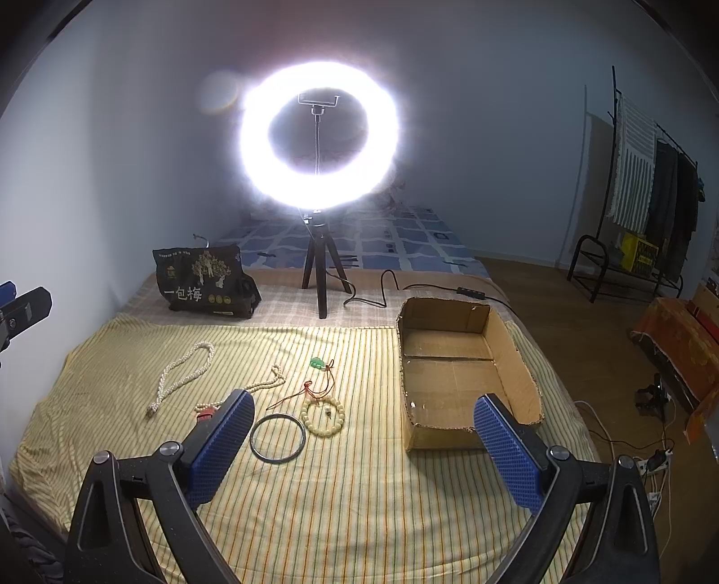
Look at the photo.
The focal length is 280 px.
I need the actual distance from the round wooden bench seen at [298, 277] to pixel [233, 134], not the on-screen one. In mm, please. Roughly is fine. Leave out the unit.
not in the image
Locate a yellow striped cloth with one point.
[359, 494]
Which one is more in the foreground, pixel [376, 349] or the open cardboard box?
open cardboard box
